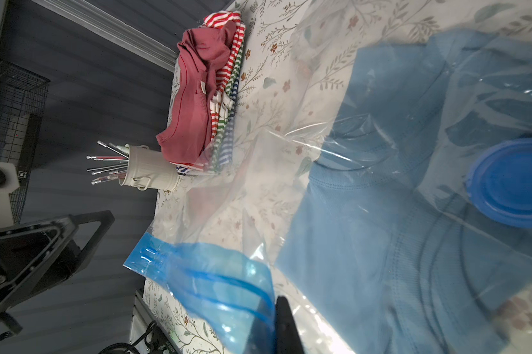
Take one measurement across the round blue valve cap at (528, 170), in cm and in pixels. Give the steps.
Real span ≈ 5.5 cm
Edges: (528, 138), (528, 227)
Apparent span = 227 − 138 = 89 px
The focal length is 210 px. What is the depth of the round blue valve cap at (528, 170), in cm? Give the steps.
Distance = focal length × real span ÷ apparent span = 210 × 5.5 ÷ 89 = 13.0 cm
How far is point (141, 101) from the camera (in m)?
0.671
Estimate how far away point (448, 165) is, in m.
0.174
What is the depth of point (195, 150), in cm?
40.0
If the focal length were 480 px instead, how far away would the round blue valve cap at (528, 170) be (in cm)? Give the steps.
Distance = focal length × real span ÷ apparent span = 480 × 5.5 ÷ 89 = 29.7 cm
